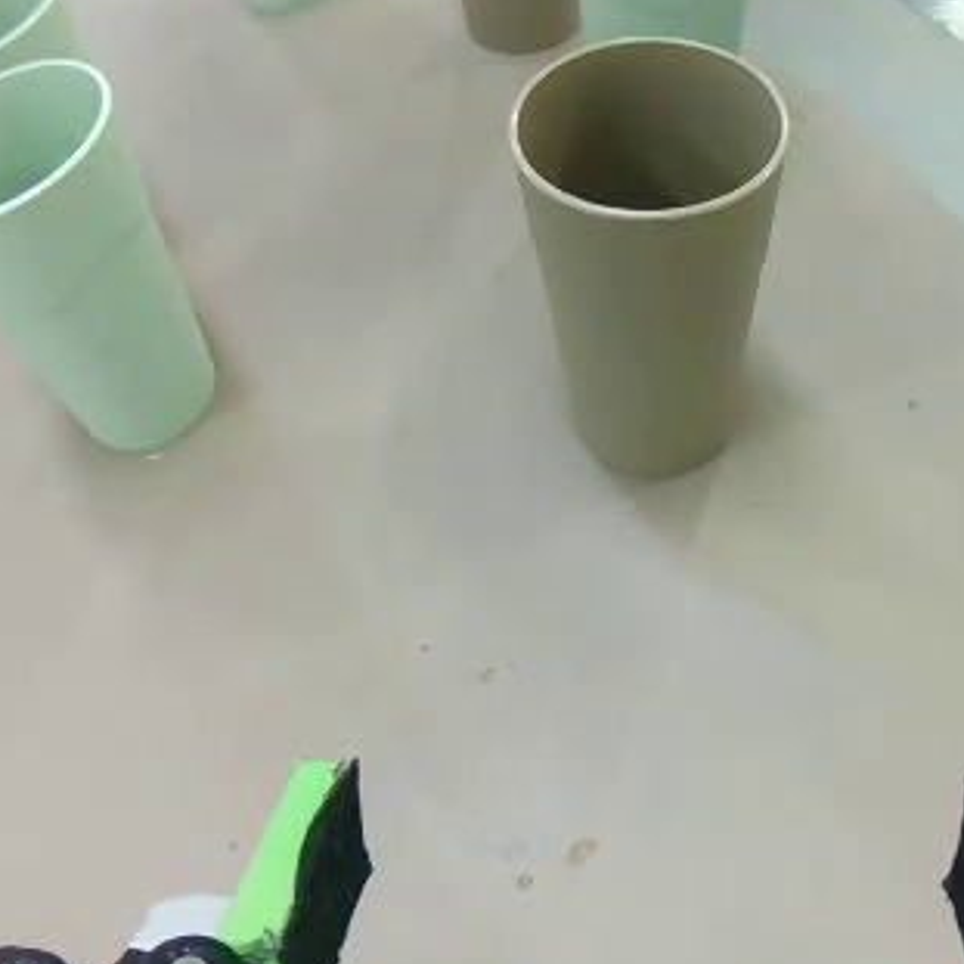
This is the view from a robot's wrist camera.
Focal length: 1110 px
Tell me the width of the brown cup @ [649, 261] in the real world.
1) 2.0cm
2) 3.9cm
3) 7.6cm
3
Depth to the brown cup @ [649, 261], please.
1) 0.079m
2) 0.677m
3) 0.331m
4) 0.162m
3
